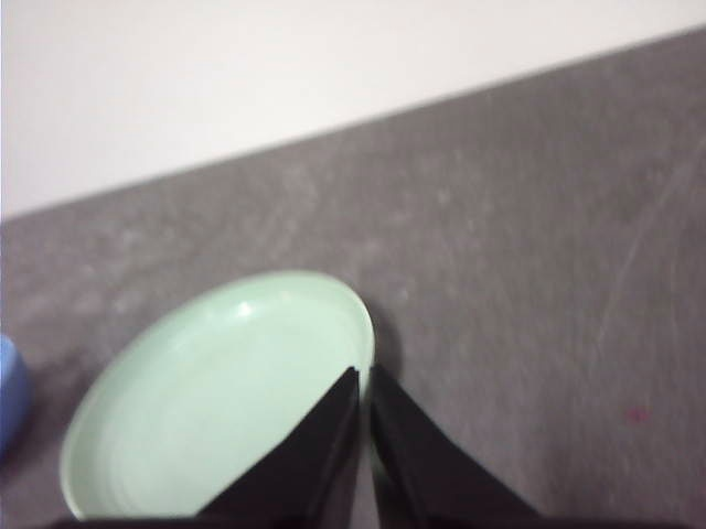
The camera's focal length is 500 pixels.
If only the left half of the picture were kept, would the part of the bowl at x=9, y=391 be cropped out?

no

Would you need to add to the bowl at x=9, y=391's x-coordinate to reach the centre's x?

yes

